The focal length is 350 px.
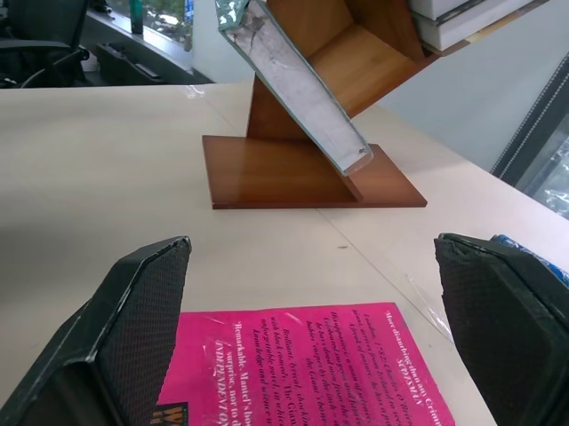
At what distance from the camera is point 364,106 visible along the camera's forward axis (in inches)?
14.68

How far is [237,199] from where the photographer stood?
374 mm

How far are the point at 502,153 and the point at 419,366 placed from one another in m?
0.708

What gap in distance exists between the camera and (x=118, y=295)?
0.066 meters

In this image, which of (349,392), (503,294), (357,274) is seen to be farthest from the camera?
(357,274)

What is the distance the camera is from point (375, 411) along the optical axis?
21.1 centimetres

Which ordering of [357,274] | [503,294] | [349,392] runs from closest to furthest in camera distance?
1. [503,294]
2. [349,392]
3. [357,274]

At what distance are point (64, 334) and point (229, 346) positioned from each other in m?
0.182

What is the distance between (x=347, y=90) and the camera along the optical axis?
393 millimetres

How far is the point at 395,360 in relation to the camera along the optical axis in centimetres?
24.2

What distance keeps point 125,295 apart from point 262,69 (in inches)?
8.94

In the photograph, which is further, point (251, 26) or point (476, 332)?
point (251, 26)

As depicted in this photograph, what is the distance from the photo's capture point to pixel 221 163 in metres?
0.426

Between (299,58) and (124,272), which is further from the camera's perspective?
(299,58)

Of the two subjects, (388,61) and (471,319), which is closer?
(471,319)

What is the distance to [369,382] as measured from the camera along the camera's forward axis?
0.226m

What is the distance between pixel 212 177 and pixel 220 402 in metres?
0.252

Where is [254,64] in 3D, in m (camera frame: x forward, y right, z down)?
(0.255, -0.018, -0.109)

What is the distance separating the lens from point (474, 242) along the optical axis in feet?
0.285

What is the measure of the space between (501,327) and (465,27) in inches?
13.54

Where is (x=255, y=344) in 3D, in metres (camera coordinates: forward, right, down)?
(0.235, -0.016, 0.089)

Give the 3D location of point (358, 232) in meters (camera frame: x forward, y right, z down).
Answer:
(0.383, 0.087, 0.022)

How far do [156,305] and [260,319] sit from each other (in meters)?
0.184
